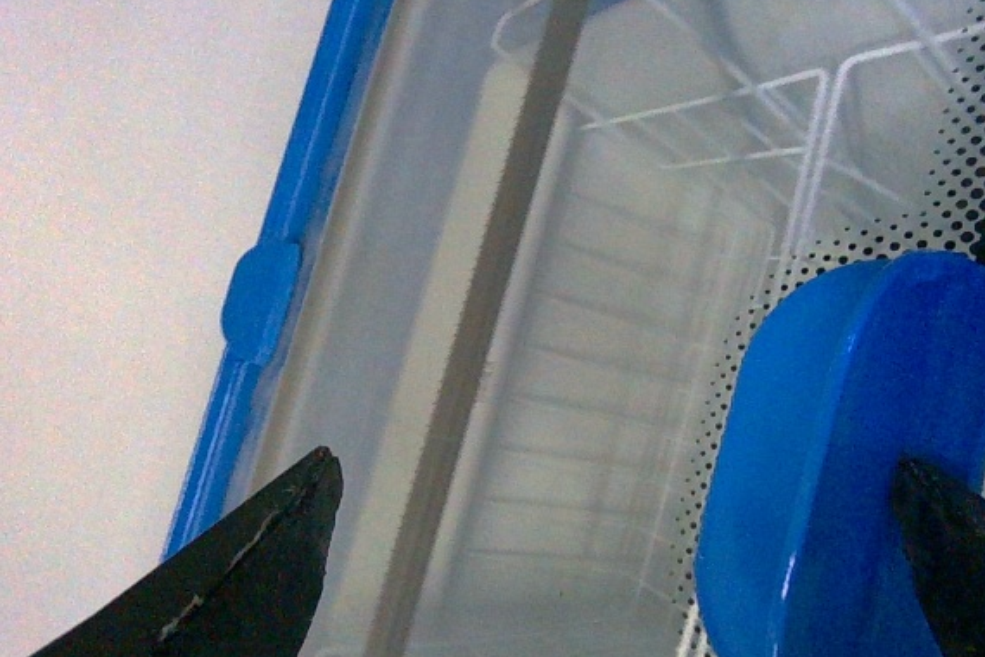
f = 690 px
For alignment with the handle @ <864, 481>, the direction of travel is right.
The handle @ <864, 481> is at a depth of 4 inches.
